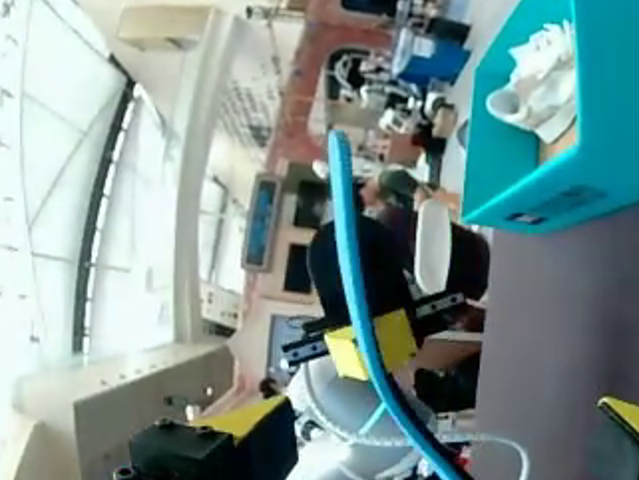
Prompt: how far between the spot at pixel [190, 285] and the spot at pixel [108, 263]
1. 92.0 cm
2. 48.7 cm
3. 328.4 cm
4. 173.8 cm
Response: 4

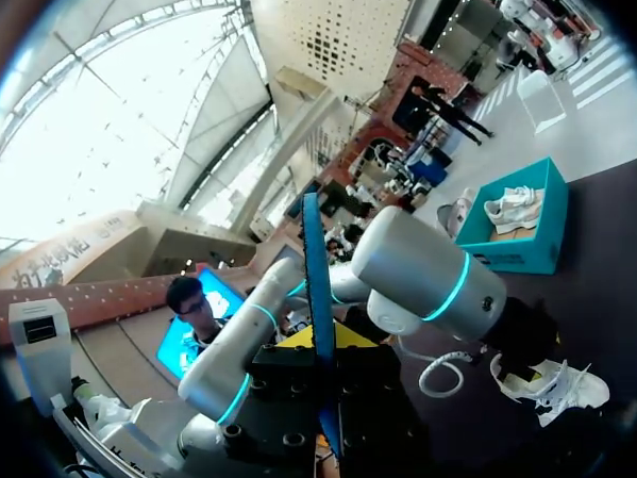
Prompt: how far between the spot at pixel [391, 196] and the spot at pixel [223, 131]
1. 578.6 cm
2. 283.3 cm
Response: 1

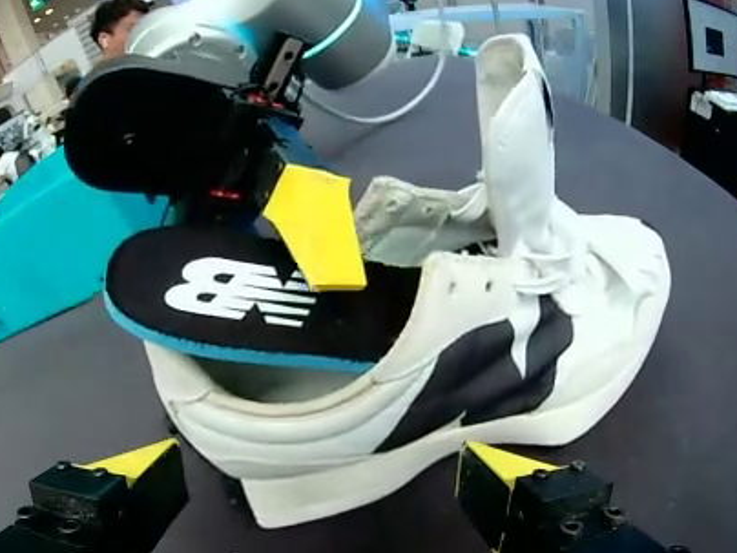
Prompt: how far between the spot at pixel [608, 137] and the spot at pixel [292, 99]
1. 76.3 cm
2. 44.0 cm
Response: 2

